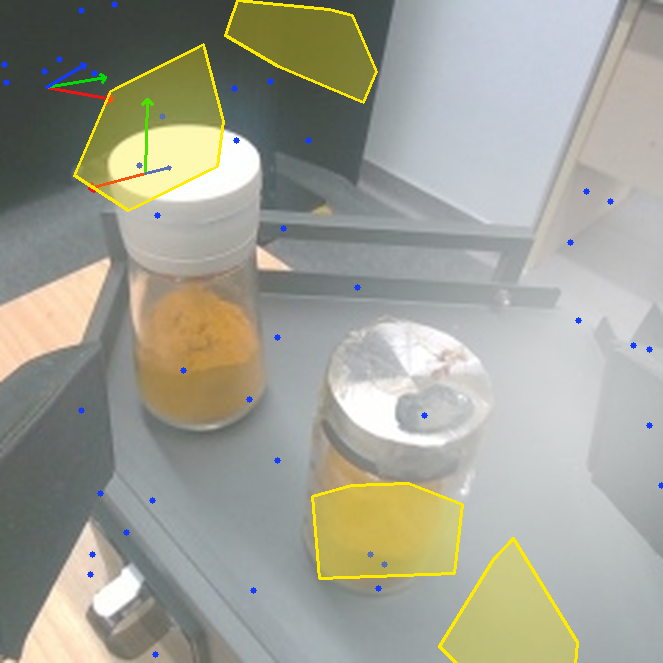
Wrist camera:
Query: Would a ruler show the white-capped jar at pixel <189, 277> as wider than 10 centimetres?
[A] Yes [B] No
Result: B
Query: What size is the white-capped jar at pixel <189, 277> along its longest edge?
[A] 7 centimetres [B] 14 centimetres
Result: B
